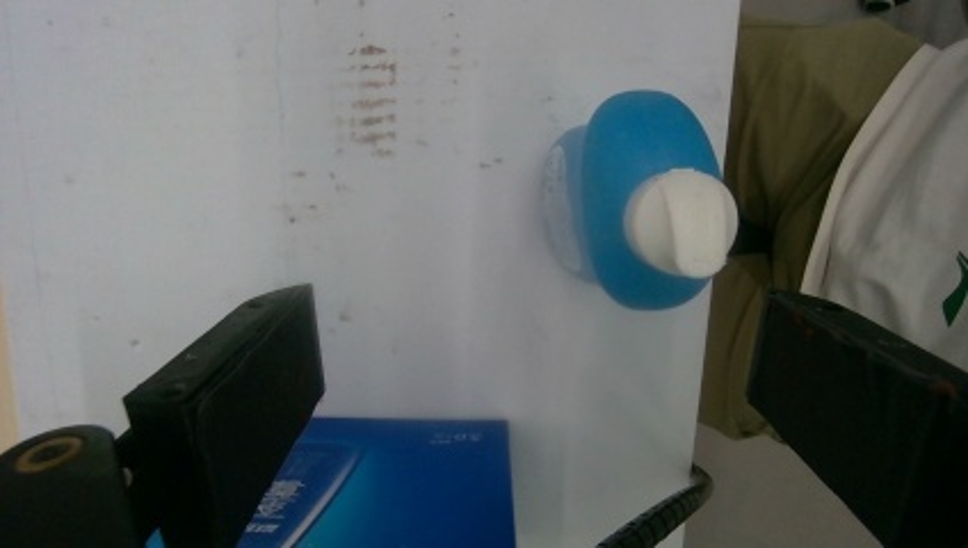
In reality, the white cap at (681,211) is 1.3 inches wide.
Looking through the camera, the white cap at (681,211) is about 5.9 inches away.
